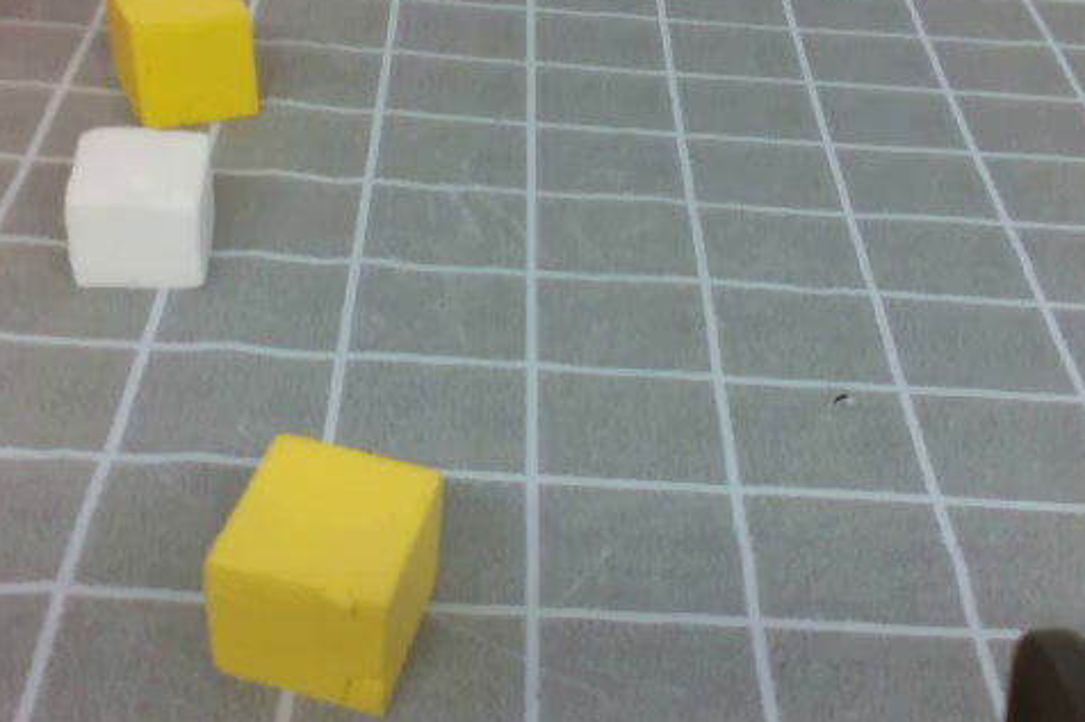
- Is the yellow cube at x=322, y=559 narrow enough to go between the gripper's fingers at their full opening of 3 cm?
1: Yes 2: No
- 2: No
- Please say which way the yellow cube at x=322, y=559 must be moved horizontally for it to be centred in this photo.
1: right 2: left
- 1: right
